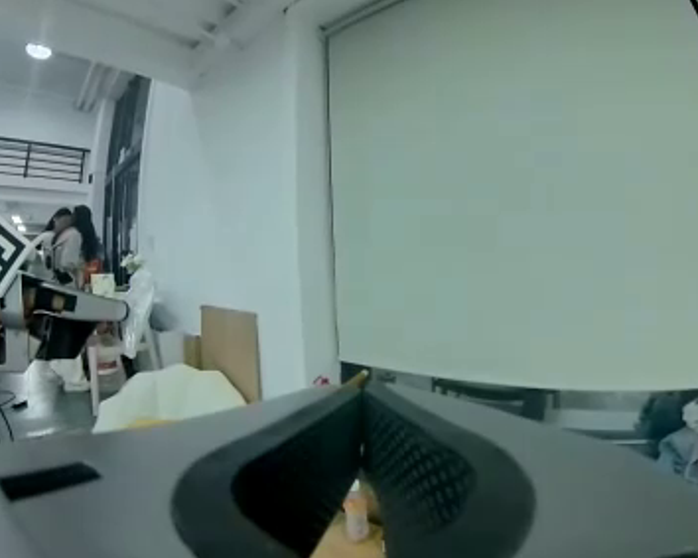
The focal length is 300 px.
Operator: How far away from the viewer does the spot at pixel 182,351 sit?
(1) 7.0 feet
(2) 11.3 feet
Robot: 1
Operator: How far away from the viewer does the spot at pixel 284,259 sit?
(1) 8.2 feet
(2) 4.5 feet
Robot: 2
Operator: How far away from the viewer does the spot at pixel 239,50 sit?
(1) 10.6 feet
(2) 5.2 feet
Robot: 2
Operator: How far away from the viewer does the spot at pixel 420,209 sit?
(1) 3.9 feet
(2) 6.3 feet
Robot: 1
Operator: How far away from the viewer does the spot at pixel 608,399 sit?
(1) 3.6 feet
(2) 2.1 feet
Robot: 1
Operator: How far away from the viewer does the spot at pixel 489,105 sit?
(1) 1.8 feet
(2) 3.1 feet
(3) 5.4 feet
Robot: 2
